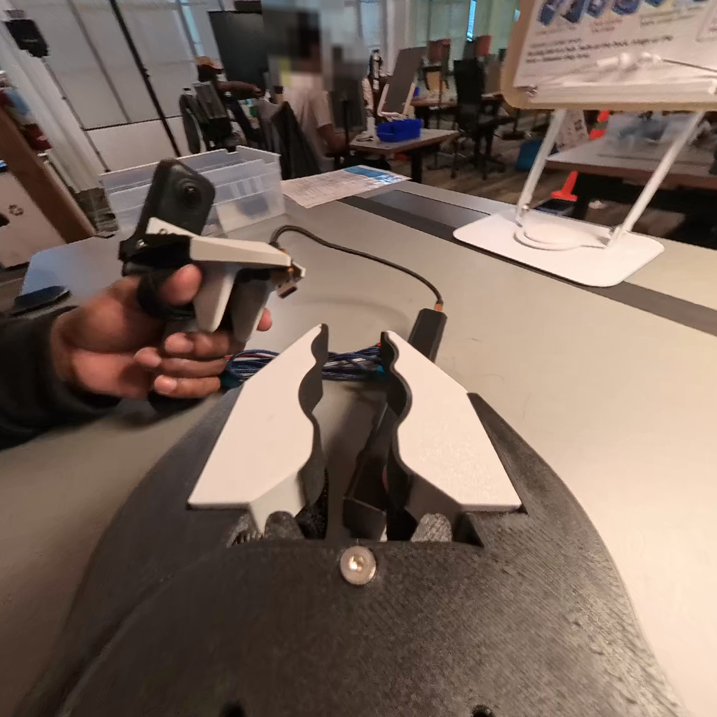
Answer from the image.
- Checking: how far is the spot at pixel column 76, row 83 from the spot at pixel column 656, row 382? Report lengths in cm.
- around 720.3 centimetres
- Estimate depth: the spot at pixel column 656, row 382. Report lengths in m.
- around 0.239 metres
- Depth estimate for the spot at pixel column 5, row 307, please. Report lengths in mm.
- around 2252 millimetres
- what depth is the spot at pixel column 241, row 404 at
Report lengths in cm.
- around 8.9 centimetres
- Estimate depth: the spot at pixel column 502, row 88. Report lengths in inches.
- around 17.1 inches
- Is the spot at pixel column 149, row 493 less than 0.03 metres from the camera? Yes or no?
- no
